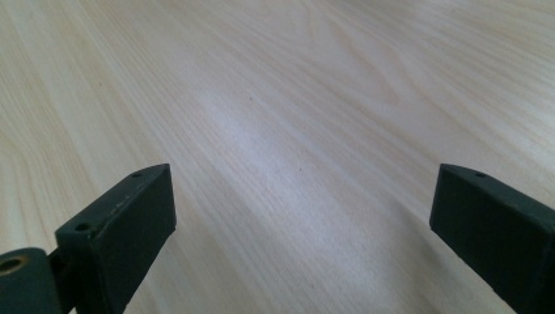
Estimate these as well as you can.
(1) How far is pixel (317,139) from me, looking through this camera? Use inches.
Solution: 5.1 inches
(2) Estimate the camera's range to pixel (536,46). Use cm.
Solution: 15.6 centimeters
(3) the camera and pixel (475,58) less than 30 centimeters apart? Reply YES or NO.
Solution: YES
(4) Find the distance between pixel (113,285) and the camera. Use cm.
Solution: 6.1 centimeters
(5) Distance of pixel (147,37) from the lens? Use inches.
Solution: 6.6 inches
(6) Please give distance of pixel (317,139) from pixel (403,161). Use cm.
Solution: 3.9 centimeters
